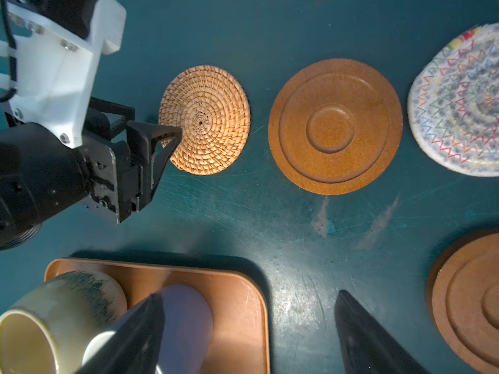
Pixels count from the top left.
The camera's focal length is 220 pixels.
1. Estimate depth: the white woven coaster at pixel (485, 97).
Approximately 16.5 centimetres
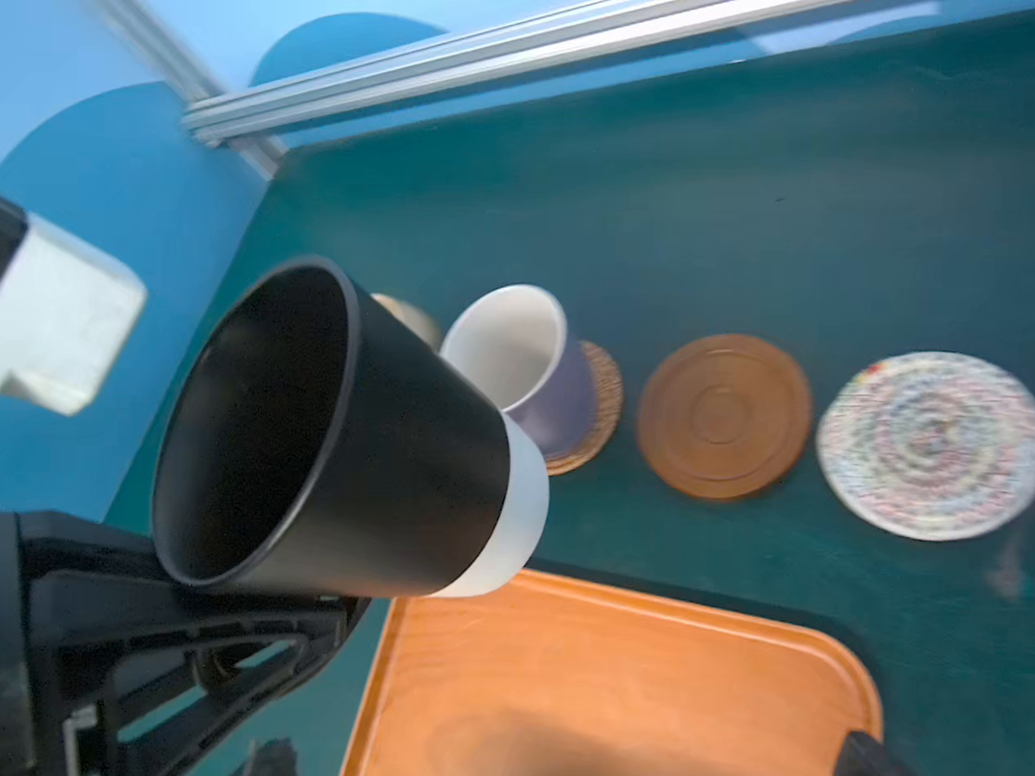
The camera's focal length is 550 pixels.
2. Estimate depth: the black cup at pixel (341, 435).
Approximately 12.7 centimetres
